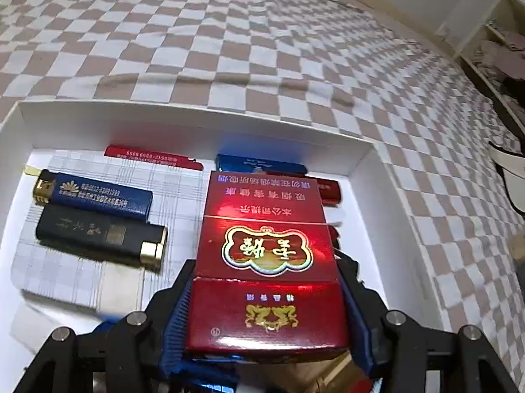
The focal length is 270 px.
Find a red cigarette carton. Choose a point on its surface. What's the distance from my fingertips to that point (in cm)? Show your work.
Where the fingertips would meet: pixel (262, 267), depth ~ 13.1 cm
Red cigarette carton: pixel (267, 293), depth ~ 9.2 cm
Ahead = object depth - fingertip depth = 9.2 - 13.1 = -3.9 cm
Right of the fingertips ~ 0.2 cm
Down from the fingertips ~ -0.1 cm
Total distance = sqrt(ahead**2 + right**2 + down**2) = sqrt((-3.9)**2 + 0.2**2 + (-0.1)**2) = 3.9 cm
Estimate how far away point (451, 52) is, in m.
1.071
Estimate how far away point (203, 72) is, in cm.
27.3
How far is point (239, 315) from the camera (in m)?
0.085
